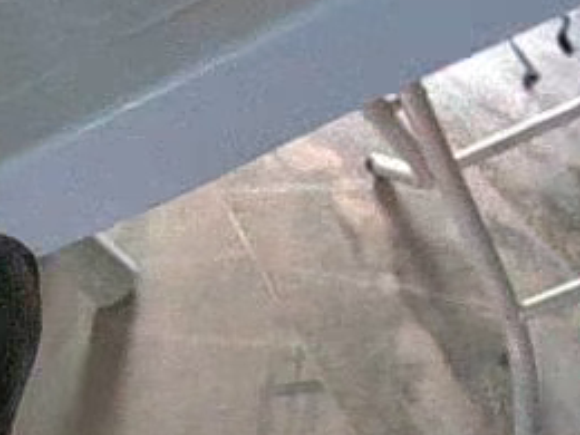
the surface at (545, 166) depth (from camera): 102.0 cm
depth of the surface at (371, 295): 103.3 cm
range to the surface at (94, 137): 27.4 cm
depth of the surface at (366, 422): 94.7 cm
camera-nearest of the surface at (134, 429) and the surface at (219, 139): the surface at (219, 139)
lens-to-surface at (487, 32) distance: 25.9 cm
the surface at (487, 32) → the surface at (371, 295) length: 78.8 cm
